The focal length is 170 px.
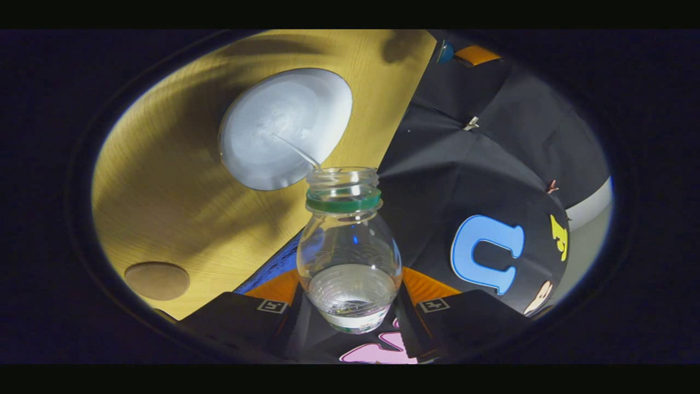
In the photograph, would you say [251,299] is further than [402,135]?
No

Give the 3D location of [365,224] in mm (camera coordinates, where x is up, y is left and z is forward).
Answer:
(-9, -8, 91)

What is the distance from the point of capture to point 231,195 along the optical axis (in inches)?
5.22

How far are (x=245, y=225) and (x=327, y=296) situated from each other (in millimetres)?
155

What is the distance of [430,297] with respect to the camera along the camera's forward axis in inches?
3.14

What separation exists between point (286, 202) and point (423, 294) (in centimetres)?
22.4

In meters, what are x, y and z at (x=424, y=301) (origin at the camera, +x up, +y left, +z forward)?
(-0.061, -0.044, 0.075)

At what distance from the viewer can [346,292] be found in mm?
87

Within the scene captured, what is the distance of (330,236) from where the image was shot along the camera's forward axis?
0.090 m

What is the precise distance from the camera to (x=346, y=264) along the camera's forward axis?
87 millimetres

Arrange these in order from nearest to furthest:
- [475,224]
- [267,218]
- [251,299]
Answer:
1. [251,299]
2. [267,218]
3. [475,224]

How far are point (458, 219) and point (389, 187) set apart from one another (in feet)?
0.942

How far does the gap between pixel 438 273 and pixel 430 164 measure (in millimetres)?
463

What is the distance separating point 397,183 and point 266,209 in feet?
1.672

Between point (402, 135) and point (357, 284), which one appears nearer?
point (357, 284)

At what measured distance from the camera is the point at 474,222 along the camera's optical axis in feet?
1.417

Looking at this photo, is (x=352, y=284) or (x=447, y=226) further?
(x=447, y=226)

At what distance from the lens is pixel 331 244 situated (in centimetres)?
8.9

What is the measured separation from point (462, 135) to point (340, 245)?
0.744 metres

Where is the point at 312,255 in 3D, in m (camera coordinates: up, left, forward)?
(-0.030, 0.022, 0.092)

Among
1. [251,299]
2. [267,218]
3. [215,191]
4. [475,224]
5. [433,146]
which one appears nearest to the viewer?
[251,299]

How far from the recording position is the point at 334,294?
0.285 feet

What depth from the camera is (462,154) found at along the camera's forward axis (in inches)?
20.38
